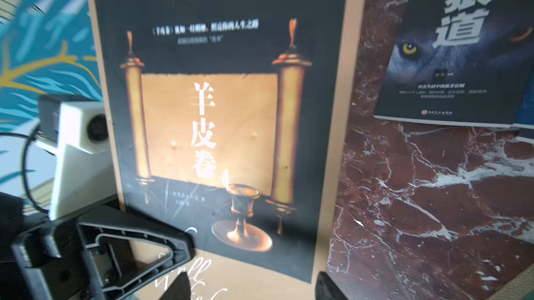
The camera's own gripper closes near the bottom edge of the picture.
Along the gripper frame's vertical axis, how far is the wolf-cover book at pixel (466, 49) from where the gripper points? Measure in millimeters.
88 millimeters up.

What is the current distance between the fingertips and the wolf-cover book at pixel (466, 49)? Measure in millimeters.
Around 385 millimeters.

